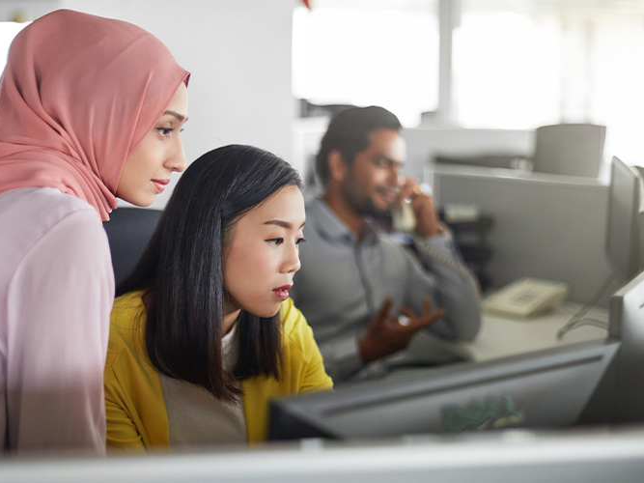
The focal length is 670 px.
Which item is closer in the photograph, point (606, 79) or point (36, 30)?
point (36, 30)

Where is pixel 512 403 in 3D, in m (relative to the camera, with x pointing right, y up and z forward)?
(0.15, -0.13, 0.53)

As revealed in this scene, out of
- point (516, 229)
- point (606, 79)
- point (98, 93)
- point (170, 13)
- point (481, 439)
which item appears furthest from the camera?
point (516, 229)

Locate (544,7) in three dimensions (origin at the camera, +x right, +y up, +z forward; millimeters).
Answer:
(488, 516, 1511)

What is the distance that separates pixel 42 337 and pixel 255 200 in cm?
27

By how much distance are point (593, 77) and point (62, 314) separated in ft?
3.99

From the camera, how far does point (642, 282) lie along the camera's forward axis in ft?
2.09

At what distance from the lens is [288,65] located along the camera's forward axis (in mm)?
895

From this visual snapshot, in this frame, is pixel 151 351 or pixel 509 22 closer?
pixel 151 351

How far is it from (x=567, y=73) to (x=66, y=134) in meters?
1.18

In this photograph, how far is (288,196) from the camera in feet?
2.41

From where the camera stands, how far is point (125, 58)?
0.65 metres

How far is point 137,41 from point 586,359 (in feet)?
1.71

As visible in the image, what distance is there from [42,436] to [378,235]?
1018 millimetres

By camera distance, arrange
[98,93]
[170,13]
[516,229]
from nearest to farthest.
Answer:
[98,93]
[170,13]
[516,229]

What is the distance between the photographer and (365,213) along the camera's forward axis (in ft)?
4.70

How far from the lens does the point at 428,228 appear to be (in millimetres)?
1627

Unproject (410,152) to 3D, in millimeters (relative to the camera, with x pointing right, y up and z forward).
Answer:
(345, 348, 2645)

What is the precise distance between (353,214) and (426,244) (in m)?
0.30

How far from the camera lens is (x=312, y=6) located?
102cm

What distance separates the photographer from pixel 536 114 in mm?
1605

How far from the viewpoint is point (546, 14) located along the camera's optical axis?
4.87ft

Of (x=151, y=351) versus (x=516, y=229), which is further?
(x=516, y=229)
